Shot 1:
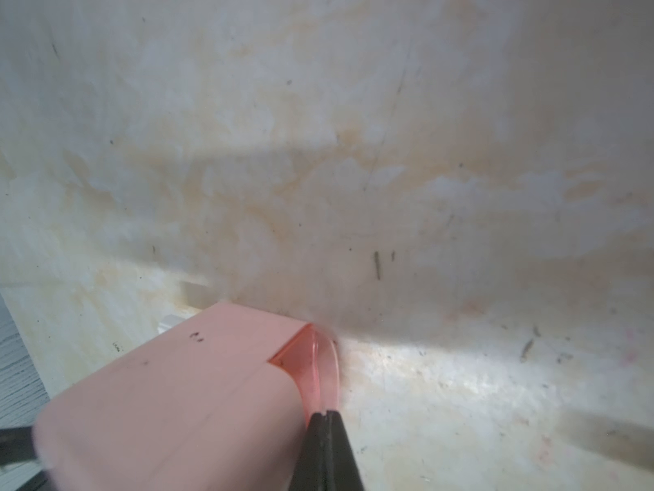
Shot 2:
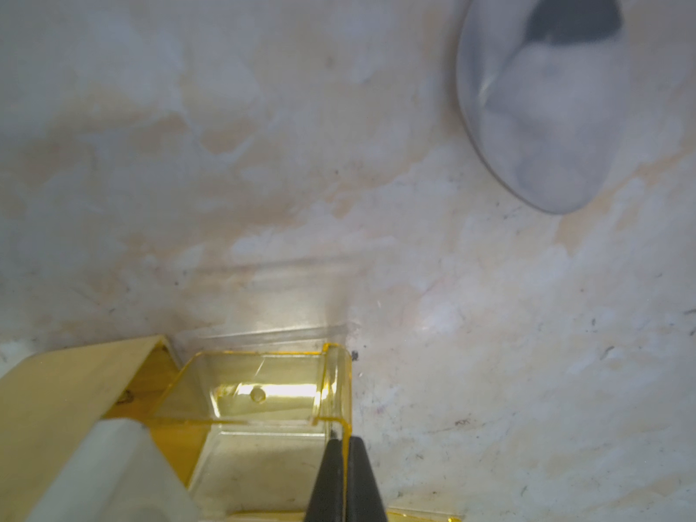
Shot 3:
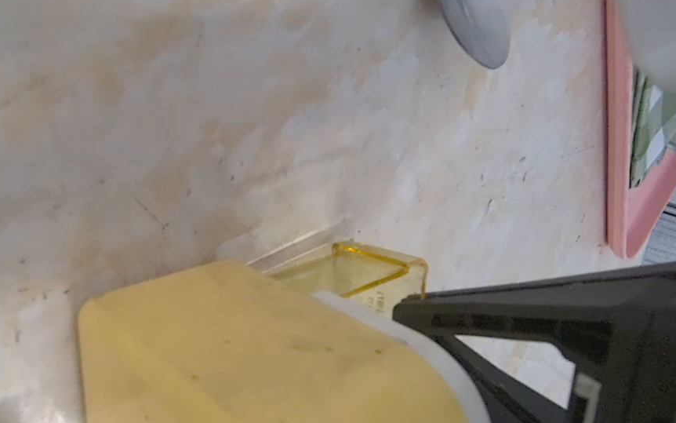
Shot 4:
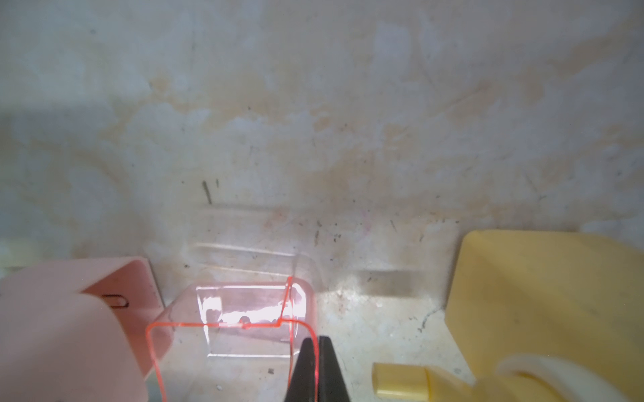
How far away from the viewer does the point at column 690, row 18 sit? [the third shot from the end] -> 7.1 cm
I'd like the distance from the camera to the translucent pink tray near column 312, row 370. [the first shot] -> 11.7 cm
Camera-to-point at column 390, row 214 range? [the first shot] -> 9.1 cm
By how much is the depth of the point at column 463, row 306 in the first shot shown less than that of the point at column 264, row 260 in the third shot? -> 8.1 cm
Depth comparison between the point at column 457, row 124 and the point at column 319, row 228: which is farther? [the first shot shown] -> the point at column 319, row 228
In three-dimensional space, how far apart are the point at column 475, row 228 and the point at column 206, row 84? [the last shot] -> 12.4 cm
